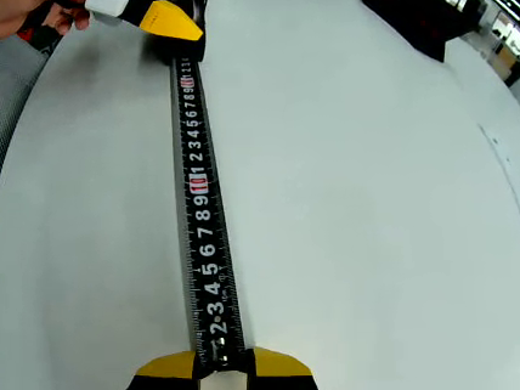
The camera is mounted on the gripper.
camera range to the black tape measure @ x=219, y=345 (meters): 0.11
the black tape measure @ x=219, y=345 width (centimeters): 2
